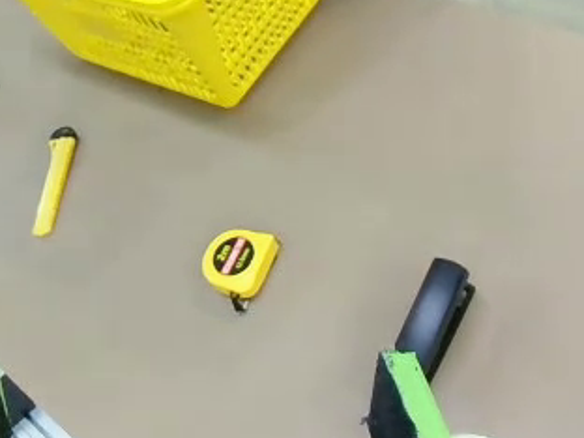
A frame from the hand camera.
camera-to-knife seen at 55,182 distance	29.6 inches
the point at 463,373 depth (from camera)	20.2 inches
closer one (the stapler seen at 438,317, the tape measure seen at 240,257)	the stapler
